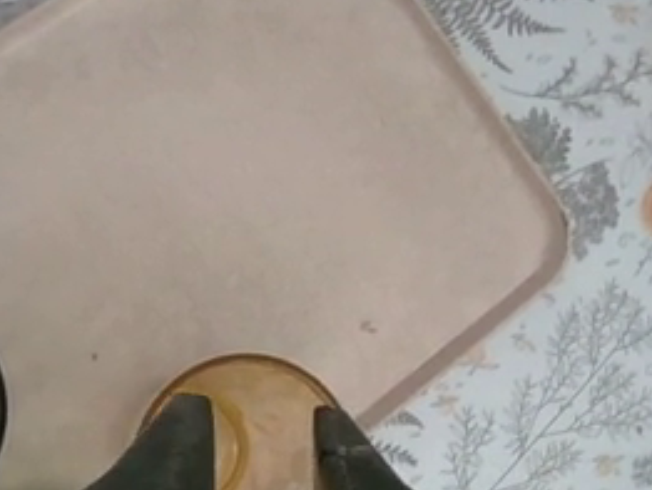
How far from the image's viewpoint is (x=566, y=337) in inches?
21.57

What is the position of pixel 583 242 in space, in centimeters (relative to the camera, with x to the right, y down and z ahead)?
(14.3, -0.1, 56.0)

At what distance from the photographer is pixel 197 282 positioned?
1.602ft

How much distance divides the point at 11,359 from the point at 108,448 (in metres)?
0.06

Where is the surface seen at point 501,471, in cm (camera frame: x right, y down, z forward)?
(9.3, 12.2, 52.5)

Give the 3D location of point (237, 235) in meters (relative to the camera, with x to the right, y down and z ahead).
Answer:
(-0.046, -0.005, 0.498)

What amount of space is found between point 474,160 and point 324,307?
11.9cm

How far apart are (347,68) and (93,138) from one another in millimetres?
141

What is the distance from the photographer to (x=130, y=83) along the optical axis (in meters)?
0.49

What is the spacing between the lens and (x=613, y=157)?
22.60 inches

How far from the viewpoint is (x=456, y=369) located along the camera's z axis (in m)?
0.53

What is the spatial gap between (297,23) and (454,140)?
106 mm

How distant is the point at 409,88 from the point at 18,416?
26.8 cm

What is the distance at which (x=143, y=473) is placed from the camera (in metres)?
0.11

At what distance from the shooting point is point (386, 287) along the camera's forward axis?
51.8 centimetres

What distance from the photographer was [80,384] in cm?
46.4

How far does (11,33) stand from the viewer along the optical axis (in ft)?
1.56

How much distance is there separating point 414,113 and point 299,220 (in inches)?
3.50
